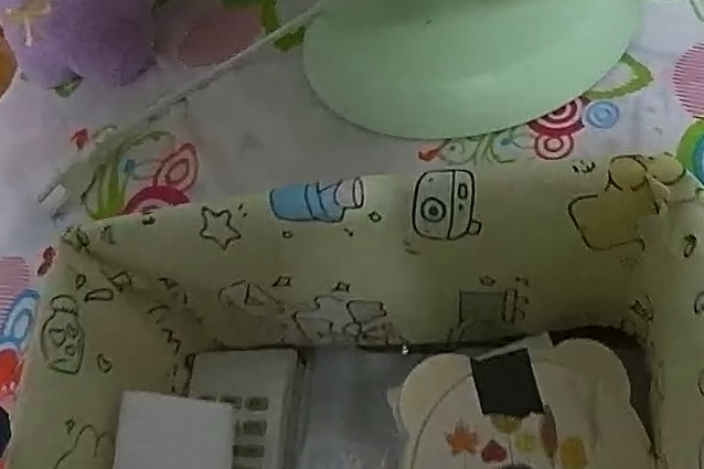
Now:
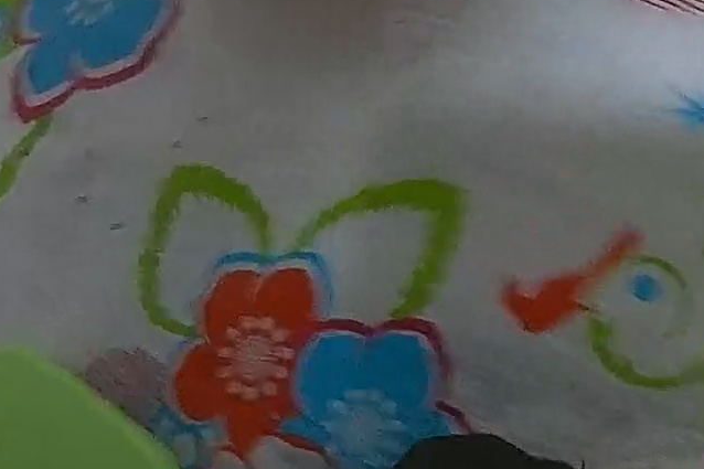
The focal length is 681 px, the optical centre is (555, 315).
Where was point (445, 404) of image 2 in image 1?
out of view
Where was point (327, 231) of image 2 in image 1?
out of view
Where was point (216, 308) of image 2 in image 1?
out of view
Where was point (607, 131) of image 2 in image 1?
out of view
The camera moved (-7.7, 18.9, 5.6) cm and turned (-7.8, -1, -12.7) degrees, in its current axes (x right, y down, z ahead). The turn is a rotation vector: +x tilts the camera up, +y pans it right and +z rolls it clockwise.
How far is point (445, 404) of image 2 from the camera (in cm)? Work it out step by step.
Match in image 1: out of view, so can't triangulate
Depth ≈ 12.7 cm
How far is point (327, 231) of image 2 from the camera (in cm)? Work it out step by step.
Match in image 1: out of view, so can't triangulate
Depth ≈ 13.7 cm
